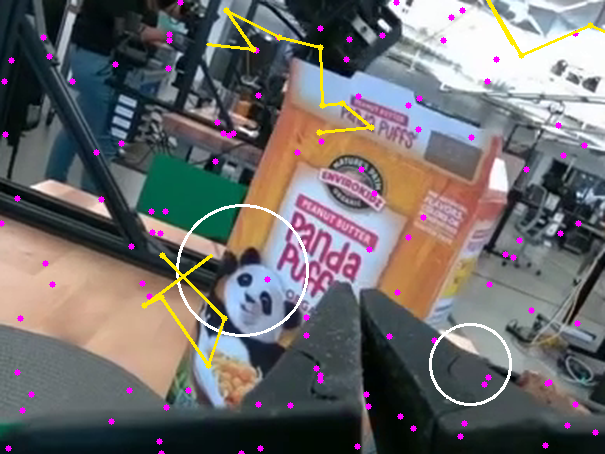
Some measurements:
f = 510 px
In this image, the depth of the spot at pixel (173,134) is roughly 1.9 metres.
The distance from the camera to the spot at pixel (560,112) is 4.6 metres.
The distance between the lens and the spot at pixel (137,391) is 0.4 metres.
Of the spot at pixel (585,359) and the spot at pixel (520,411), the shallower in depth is the spot at pixel (520,411).
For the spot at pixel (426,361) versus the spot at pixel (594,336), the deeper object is the spot at pixel (594,336).
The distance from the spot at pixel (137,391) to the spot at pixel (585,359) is 3.8 metres.
